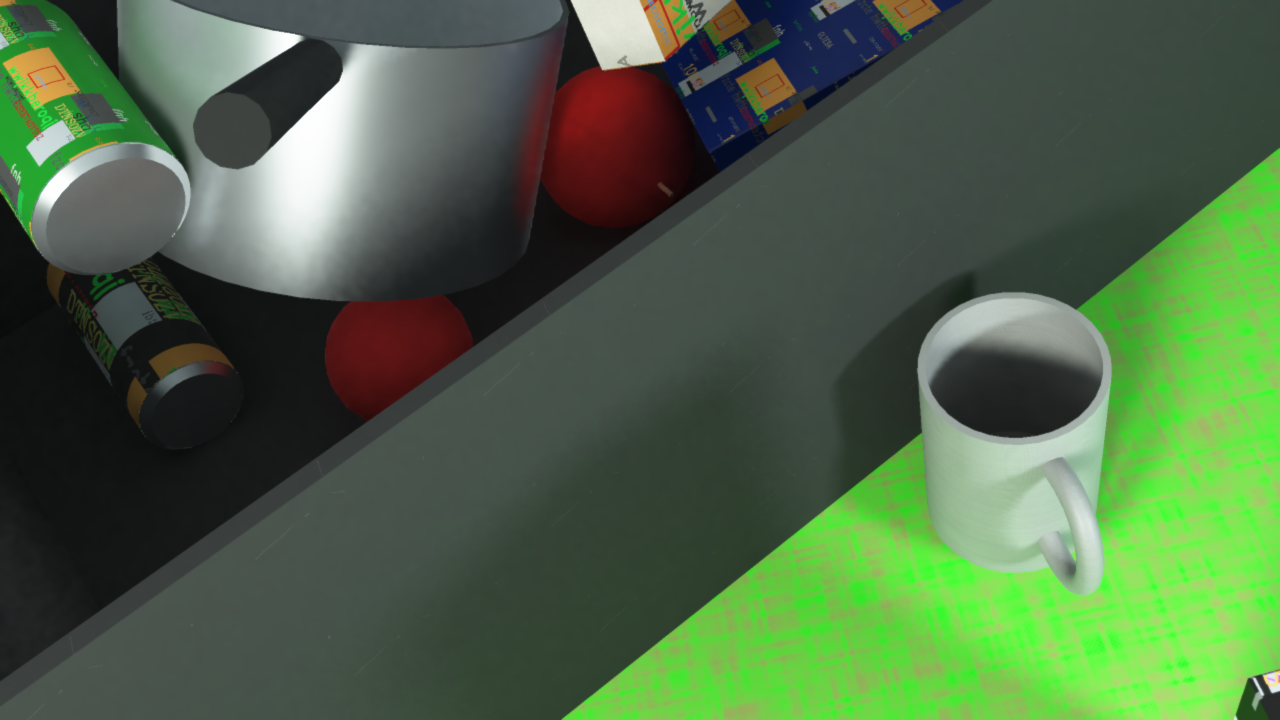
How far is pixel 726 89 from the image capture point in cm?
63.7

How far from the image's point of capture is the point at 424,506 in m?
0.46

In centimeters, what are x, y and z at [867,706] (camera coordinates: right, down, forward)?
(9.1, 13.9, 57.9)

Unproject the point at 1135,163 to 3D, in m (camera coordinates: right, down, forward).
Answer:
(0.214, -0.085, 0.621)

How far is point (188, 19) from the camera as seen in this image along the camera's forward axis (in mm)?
573

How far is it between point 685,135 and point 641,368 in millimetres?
253

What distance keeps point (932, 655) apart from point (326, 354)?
305 mm

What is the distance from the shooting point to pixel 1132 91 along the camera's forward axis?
58.2cm

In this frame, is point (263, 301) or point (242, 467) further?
point (263, 301)

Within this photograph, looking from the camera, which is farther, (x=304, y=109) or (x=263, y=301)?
(x=263, y=301)

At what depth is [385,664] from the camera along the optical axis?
0.50 meters

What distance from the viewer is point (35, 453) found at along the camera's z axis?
29.19 inches

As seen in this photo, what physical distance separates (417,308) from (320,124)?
11.1cm

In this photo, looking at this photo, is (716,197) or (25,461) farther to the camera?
(25,461)

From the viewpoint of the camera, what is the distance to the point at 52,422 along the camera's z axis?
2.466ft

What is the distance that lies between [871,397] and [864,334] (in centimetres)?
4.4

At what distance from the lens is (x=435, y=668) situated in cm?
52.0
